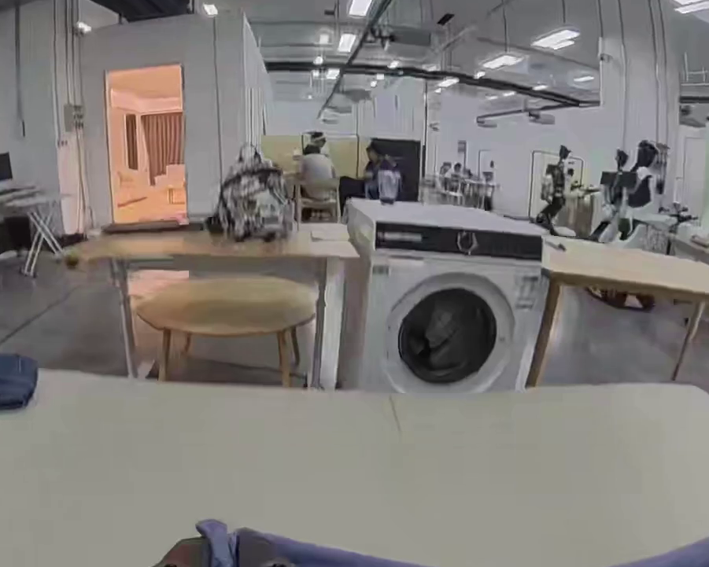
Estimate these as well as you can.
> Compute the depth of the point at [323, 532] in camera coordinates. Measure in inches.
20.4 in
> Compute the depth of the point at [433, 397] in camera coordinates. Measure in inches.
36.1 in
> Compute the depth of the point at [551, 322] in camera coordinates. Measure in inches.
62.2 in
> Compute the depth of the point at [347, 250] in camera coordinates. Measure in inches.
55.4 in
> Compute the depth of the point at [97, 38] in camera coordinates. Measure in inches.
196.8 in
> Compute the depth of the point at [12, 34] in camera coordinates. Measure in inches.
160.8 in
